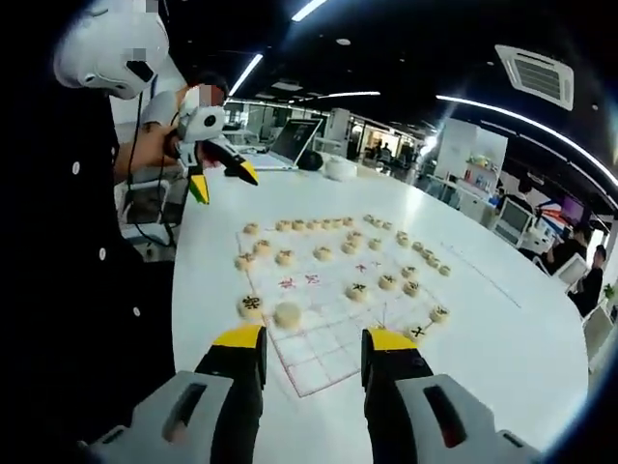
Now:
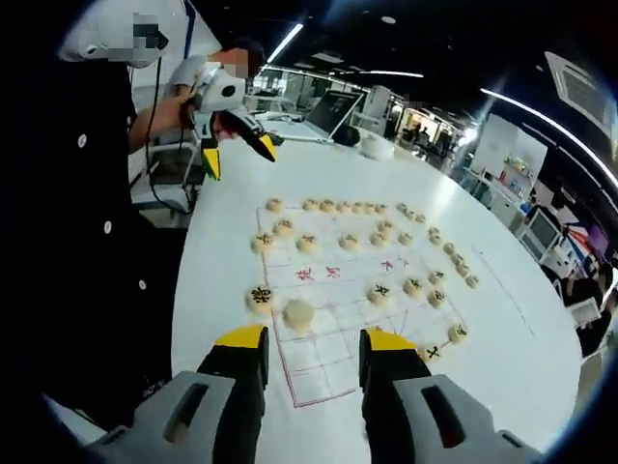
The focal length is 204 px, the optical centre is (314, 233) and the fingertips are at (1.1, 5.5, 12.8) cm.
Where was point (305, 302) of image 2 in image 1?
[292, 305]
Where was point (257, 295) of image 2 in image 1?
[247, 303]
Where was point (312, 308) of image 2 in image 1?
[299, 310]
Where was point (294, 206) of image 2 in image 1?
[268, 228]
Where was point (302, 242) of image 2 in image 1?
[280, 256]
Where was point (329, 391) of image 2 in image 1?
[327, 379]
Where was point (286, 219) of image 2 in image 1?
[263, 239]
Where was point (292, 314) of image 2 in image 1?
[282, 315]
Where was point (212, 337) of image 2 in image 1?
[210, 340]
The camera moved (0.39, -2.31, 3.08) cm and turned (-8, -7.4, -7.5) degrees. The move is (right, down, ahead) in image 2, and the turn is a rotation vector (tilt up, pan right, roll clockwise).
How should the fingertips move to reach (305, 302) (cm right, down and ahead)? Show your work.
Same point in image 1: (292, 305)
Lens distortion: small
With the camera's turn undone = (292, 305) rotated by (8, 7.4, 7.5) degrees = (312, 272)
Disparity in y = 272 − 302 = -30 px
Pixels from centre = 272 − 233 = 39 px
Depth = (focal length × move down − pixels from centre × move ahead) / disparity = (204 × (-2.31) − 39 × 3.08) / (-30) = (-471.24 − 120.12) / (-30) = -591.36 / (-30) = 19.7 cm
Right of the camera ≈ -0.9 cm
Down from the camera ≈ 7.0 cm
Offset = (right, down, depth) − fingertips = (-0.9, 7.0, 19.7) − (1.1, 5.5, 12.8) = (-2.0, 1.5, 6.9) cm
Is that point where the fingertips would close? no
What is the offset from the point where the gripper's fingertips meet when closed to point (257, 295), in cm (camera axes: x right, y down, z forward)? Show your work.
Same point in image 1: (247, 303)
Lens distortion: small
With the camera's turn undone = (247, 303) rotated by (8, 7.4, 7.5) degrees = (271, 264)
Disparity in y = 264 − 295 = -31 px
Pixels from centre = 264 − 233 = 31 px
Depth = (focal length × move down − pixels from centre × move ahead) / disparity = (204 × (-2.31) − 31 × 3.08) / (-31) = (-471.24 − 95.48) / (-31) = -566.72 / (-31) = 18.3 cm
Right of the camera ≈ -5.4 cm
Down from the camera ≈ 5.9 cm
Offset = (right, down, depth) − fingertips = (-5.4, 5.9, 18.3) − (1.1, 5.5, 12.8) = (-6.5, 0.4, 5.5) cm
Is that point where the fingertips would close? no
